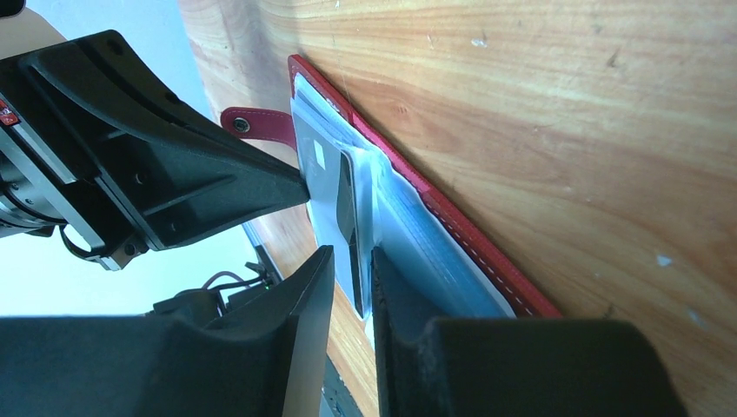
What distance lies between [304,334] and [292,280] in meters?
0.024

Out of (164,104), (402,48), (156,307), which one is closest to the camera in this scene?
(402,48)

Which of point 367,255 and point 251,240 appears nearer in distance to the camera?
point 367,255

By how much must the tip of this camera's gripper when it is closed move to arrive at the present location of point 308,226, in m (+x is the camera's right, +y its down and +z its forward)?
(-0.032, -0.006, 0.105)

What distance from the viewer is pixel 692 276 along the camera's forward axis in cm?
5.4

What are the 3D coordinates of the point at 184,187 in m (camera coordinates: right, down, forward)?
(-0.089, -0.010, 0.184)

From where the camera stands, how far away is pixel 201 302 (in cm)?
43.9

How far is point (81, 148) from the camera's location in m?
0.162

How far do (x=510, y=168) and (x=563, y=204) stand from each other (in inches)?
0.52

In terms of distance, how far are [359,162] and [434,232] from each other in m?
0.036

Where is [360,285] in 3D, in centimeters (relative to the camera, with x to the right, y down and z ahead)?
(-0.2, 3.4, 16.0)

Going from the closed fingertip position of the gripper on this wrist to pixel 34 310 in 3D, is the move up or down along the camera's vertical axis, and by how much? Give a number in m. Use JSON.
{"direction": "down", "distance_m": 0.159}

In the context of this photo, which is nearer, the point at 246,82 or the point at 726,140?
the point at 726,140

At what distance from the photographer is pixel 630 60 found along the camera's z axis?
0.052 metres

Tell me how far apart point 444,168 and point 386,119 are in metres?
0.029

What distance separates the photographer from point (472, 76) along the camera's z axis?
79 millimetres

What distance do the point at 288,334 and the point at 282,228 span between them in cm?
29.3

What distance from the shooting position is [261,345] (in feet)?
0.168

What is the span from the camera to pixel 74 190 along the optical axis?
17.0 cm

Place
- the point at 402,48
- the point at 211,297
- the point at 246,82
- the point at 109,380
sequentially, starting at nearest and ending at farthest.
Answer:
the point at 109,380, the point at 402,48, the point at 246,82, the point at 211,297

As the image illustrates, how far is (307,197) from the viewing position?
0.186 metres

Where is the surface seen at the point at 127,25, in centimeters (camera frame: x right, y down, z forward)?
(-34.6, -26.3, 53.7)

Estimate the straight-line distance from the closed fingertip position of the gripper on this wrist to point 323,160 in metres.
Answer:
0.040

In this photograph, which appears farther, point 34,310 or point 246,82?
point 34,310

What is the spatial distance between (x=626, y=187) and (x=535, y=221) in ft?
0.067

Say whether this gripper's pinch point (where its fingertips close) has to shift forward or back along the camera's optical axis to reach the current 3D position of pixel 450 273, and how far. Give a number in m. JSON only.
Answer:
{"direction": "back", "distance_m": 0.051}

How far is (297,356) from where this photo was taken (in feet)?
0.248
